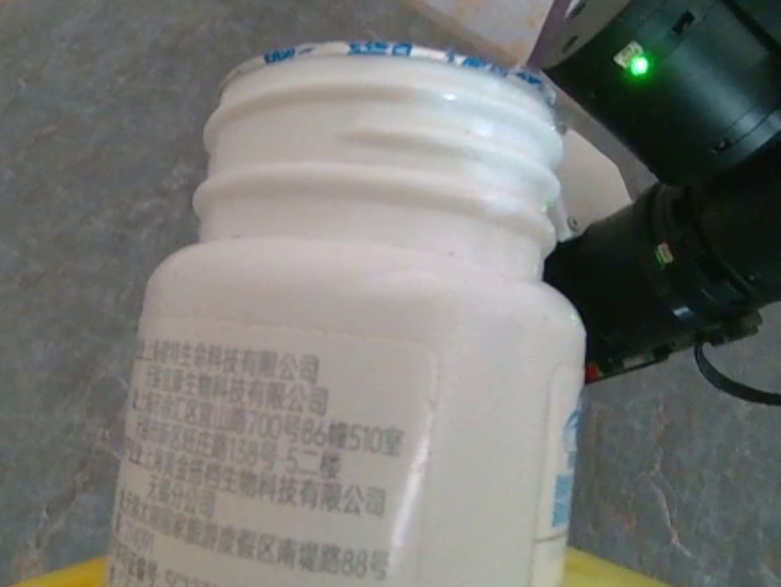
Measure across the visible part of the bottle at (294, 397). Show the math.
True size ≈ 4.0 cm
Opposite edges: (131, 381), (575, 427)
Size in pixels = √((575 − 131)² + (427 − 381)²) = 446 px
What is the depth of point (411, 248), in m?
0.058
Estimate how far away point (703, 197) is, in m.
0.235
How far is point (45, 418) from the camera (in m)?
0.318
